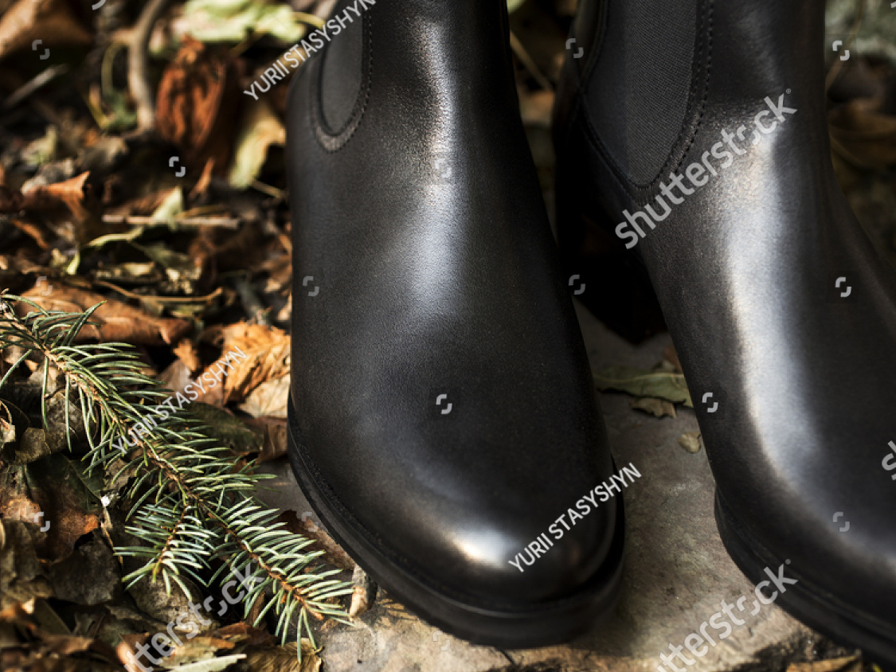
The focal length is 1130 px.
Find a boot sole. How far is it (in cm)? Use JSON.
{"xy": [445, 604], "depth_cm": 31.4}
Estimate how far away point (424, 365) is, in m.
0.34
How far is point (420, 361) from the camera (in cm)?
33.5
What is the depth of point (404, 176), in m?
0.36
